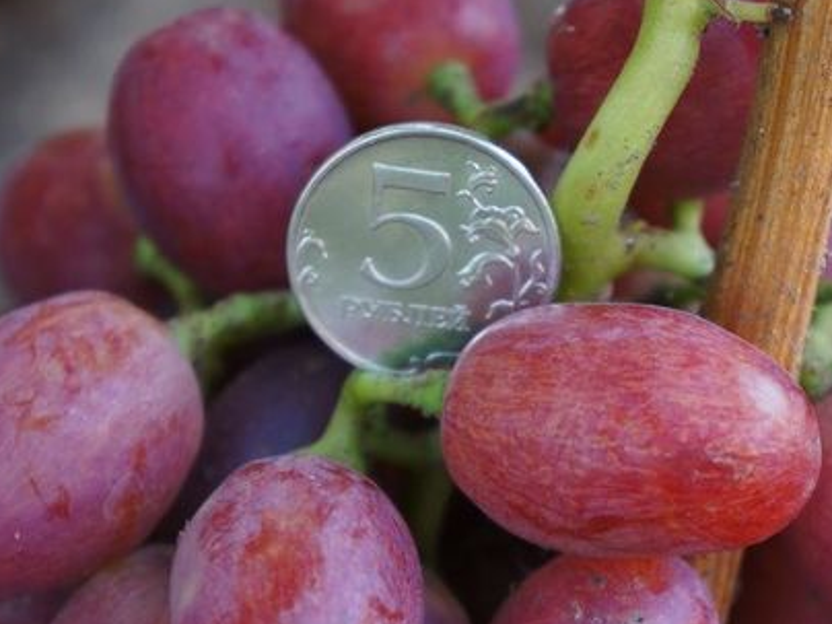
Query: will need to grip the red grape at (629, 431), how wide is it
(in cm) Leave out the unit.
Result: 2.1
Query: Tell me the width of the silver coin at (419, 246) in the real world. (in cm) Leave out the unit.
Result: 2.5
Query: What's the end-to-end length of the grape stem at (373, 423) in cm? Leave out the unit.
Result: 1.5
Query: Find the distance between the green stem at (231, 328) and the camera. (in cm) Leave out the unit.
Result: 24.4
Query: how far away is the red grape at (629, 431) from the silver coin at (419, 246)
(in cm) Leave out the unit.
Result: 3.7
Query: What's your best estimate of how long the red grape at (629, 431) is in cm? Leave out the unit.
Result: 3.2
